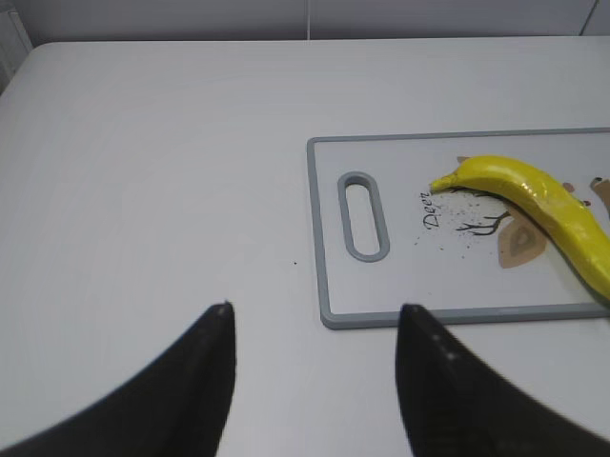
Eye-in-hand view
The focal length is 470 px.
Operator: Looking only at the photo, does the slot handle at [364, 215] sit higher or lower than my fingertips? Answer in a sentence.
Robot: In the photo, the slot handle at [364, 215] appears higher than the fingertips.
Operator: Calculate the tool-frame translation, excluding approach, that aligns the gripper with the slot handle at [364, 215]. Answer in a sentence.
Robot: Aligning the claw with the slot handle at [364, 215] in the tool frame takes 0.052 meters right and 0.088 meters down.
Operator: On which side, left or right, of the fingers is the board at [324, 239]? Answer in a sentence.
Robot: The board at [324, 239] is positioned to the gripper's right.
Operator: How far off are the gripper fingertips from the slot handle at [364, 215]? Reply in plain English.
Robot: Straight-line range from the fingertips to the slot handle at [364, 215]: 0.342 meters.
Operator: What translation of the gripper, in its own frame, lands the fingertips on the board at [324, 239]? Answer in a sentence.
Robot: The fingertips will meet the board at [324, 239] after a gripper-frame move of 0.012 meters right, 0.101 meters down and 0.300 meters forward.
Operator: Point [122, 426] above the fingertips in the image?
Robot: No.
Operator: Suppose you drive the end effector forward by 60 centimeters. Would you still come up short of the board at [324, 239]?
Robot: No.
